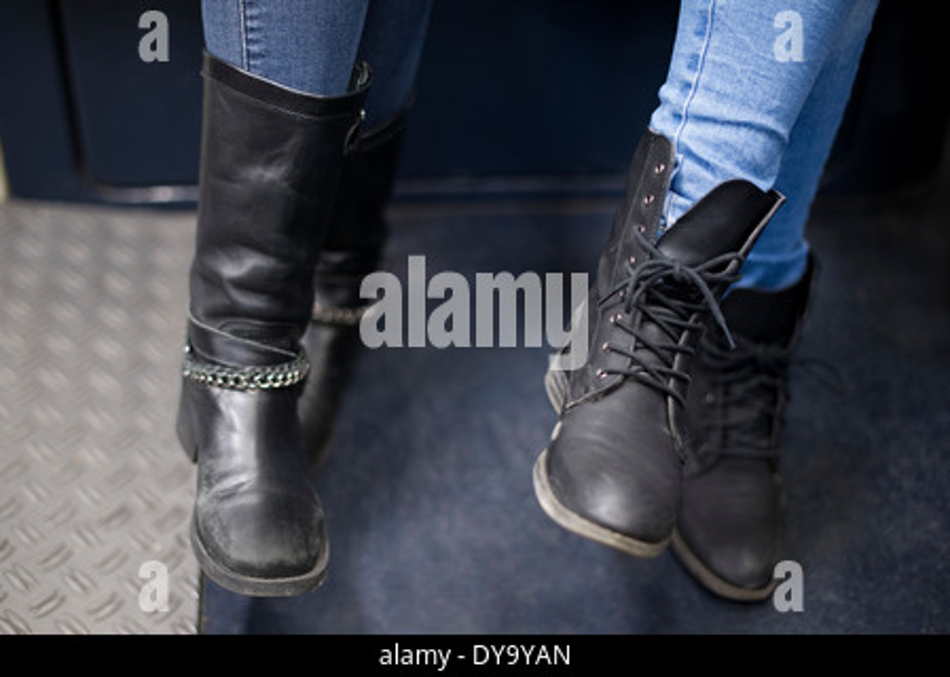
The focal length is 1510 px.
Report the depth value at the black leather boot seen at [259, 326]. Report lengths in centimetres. 112.1 cm
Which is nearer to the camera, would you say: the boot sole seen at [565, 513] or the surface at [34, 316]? the boot sole seen at [565, 513]
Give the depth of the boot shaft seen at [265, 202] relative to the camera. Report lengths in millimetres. 1079 mm
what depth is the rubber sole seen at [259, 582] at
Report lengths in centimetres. 110.0 cm
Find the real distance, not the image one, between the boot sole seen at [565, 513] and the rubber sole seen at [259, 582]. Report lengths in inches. 9.1 in
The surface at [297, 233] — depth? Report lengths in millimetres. 1100 mm
